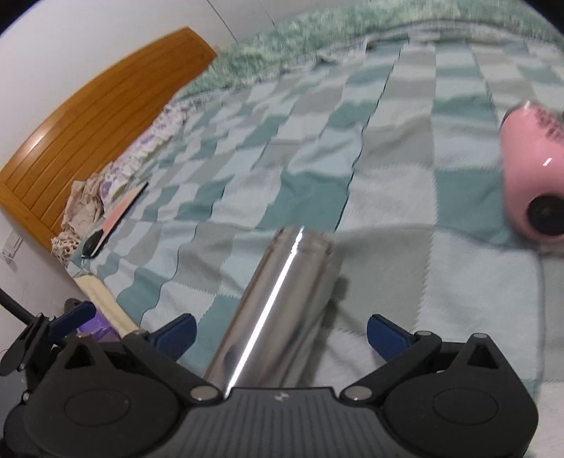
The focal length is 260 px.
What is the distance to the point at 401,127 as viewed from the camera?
30.0 centimetres

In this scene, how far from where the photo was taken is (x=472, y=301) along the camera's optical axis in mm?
149

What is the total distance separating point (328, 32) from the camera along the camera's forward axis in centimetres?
69.9

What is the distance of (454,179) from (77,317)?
39.0 cm

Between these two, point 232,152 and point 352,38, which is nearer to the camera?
point 232,152

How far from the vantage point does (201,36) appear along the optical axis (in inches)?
60.90

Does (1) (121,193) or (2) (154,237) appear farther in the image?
(1) (121,193)

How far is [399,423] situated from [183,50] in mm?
2186

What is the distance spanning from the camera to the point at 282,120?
1.610 feet

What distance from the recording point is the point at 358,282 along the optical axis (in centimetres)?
20.6

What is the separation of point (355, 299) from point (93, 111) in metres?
1.639

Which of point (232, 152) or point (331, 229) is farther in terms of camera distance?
point (232, 152)

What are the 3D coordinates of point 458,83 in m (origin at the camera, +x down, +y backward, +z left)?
(-0.308, -0.317, -0.315)

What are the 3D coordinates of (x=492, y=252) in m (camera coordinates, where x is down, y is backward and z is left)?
(-0.001, -0.158, -0.165)

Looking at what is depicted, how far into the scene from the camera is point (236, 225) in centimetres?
32.9

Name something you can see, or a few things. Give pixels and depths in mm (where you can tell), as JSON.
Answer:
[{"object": "pink cup", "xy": [532, 169]}, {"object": "steel cup", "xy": [275, 303], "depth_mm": 175}]

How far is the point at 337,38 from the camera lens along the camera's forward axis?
0.673 metres
